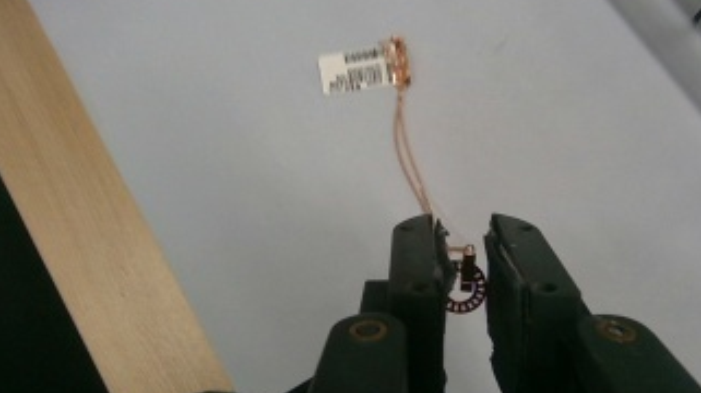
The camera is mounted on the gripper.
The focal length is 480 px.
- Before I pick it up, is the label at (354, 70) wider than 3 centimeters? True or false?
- false
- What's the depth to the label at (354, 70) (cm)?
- Depth: 18 centimeters.
